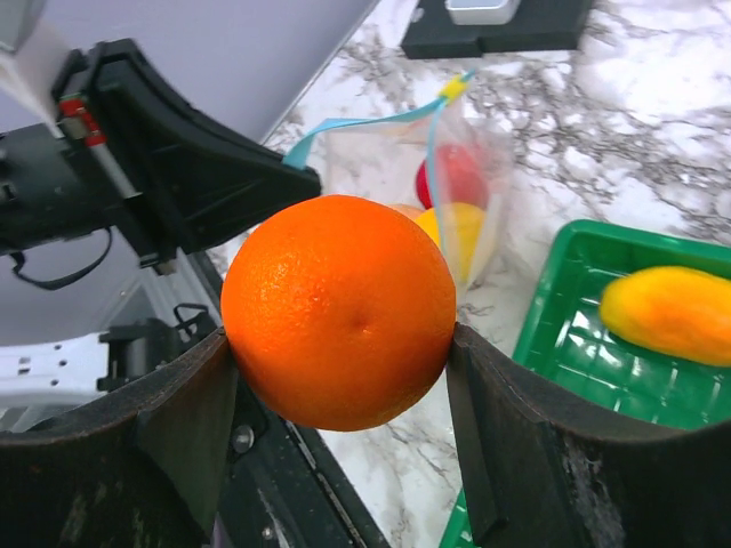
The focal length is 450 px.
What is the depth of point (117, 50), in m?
0.200
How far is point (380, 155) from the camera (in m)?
0.531
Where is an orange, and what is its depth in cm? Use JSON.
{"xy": [338, 299], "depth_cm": 11.5}
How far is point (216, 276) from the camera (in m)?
0.620
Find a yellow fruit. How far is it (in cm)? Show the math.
Pixel: (671, 311)
Endpoints: (661, 352), (681, 267)
Apparent size = √((681 − 661)² + (352 − 267)²) = 87 px
True size ≈ 5.9 cm
Depth = focal length × true size ÷ apparent size = 450 × 5.9 ÷ 87 = 30.5 cm
